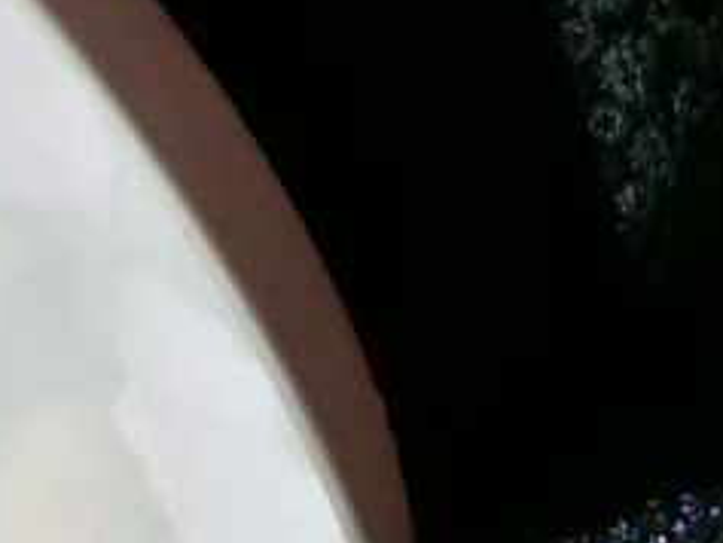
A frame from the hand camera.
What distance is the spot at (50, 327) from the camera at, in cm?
Depth: 10.8 cm.
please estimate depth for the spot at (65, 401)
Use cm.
Somewhere near 11.2 cm.
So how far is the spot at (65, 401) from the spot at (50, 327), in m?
Somewhere around 0.009 m.
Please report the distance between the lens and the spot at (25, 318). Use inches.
Around 4.3 in.
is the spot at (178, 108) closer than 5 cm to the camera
no
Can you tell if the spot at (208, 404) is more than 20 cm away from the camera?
no
